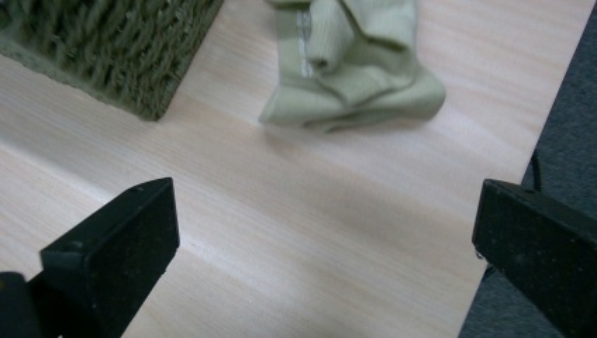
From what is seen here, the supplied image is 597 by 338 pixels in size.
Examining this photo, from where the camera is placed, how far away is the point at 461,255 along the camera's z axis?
15.6 centimetres

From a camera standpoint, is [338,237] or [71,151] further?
[71,151]

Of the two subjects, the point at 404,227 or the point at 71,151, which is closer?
the point at 404,227

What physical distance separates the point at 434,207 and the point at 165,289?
154 mm

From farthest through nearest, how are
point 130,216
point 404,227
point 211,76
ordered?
1. point 211,76
2. point 404,227
3. point 130,216

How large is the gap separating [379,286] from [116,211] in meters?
0.133

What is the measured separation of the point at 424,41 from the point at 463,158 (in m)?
0.071

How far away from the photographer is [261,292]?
0.165 m

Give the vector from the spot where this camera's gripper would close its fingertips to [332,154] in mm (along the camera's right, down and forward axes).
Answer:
(11, -15, 59)

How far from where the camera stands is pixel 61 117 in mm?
195

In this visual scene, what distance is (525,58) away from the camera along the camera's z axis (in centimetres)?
16.7

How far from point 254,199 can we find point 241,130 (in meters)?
0.041

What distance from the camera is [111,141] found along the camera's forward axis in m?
0.189

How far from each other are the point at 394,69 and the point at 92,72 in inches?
5.96

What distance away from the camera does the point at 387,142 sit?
0.169m

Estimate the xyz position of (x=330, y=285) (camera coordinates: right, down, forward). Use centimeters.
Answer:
(1.7, 6.2, 16.1)

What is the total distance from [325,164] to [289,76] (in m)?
0.057

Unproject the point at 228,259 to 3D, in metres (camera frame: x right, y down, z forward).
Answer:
(-0.038, 0.051, 0.170)

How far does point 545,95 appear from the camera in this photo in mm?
163

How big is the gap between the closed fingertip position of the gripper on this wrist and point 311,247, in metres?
0.064

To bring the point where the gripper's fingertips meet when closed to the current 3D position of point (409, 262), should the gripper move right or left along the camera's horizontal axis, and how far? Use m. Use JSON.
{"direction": "right", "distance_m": 0.049}

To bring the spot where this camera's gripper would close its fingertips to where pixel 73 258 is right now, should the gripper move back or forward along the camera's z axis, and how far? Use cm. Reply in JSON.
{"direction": "back", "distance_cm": 5.9}

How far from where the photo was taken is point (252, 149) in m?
0.177

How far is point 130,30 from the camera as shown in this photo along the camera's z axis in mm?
139

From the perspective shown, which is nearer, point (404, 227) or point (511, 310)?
point (404, 227)

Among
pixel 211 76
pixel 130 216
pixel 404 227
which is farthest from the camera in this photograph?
pixel 211 76

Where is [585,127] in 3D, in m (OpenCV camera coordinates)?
(0.710, -0.102, 0.752)
